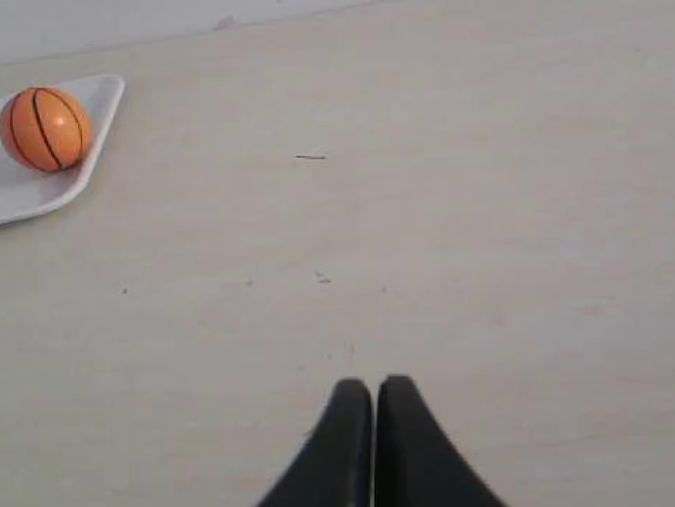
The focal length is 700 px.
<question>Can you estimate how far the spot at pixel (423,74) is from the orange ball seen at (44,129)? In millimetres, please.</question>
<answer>about 266 millimetres</answer>
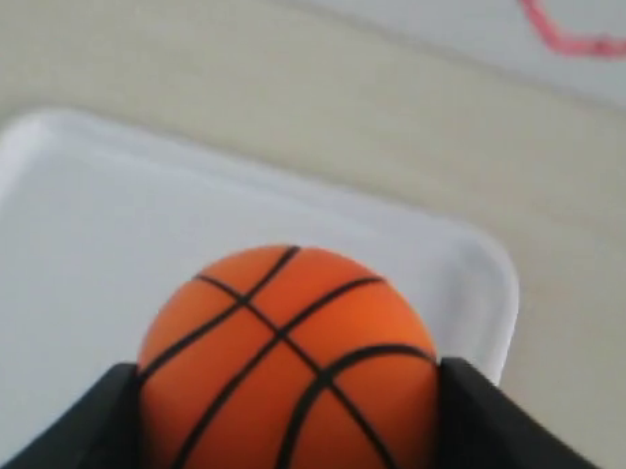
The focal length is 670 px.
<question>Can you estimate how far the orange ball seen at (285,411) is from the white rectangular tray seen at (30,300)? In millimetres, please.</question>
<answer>about 229 millimetres</answer>
